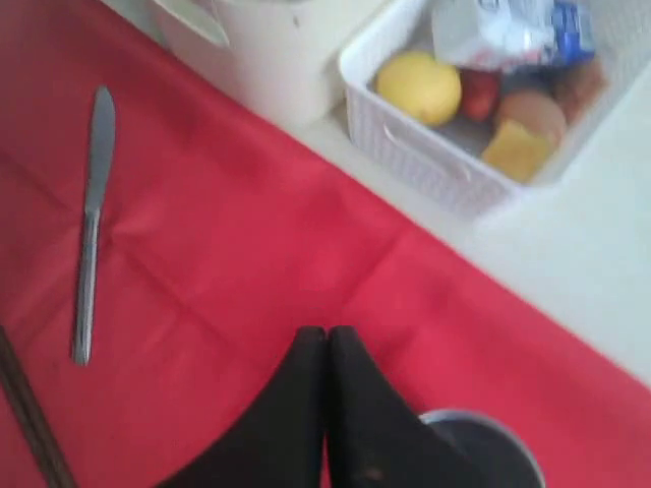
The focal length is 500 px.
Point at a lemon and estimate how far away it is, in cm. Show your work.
Location: (421, 85)
Edges: (383, 66), (458, 105)
Size in pixels = √((458 − 383)² + (105 − 66)²) = 85 px
True size ≈ 5.7 cm
Distance from the camera = focal length × true size ÷ size in pixels = 500 × 5.7 ÷ 85 = 33.5 cm
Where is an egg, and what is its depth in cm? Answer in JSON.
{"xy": [532, 109], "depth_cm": 33.7}
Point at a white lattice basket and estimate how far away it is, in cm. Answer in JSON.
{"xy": [439, 163], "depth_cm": 29.9}
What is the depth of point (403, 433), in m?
0.074
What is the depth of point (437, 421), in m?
0.238
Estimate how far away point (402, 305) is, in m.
0.324
